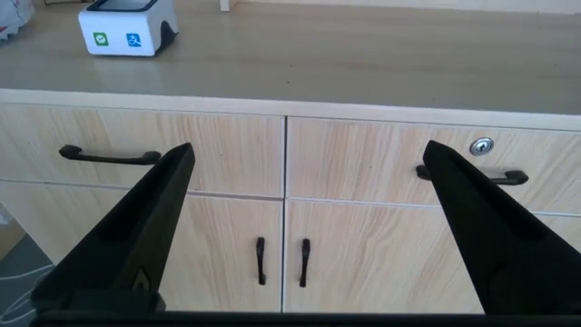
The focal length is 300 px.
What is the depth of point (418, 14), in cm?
53.6
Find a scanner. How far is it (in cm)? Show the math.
Position in the image: (127, 26)
Edge pixels: (81, 28), (178, 28)
Size in the image = 178 - 81 = 97 px
Real size ≈ 11.7 cm
Depth = focal length · real size / size in the image = 300 · 11.7 / 97 = 36.2 cm
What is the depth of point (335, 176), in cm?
36.0
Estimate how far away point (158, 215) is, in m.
0.085
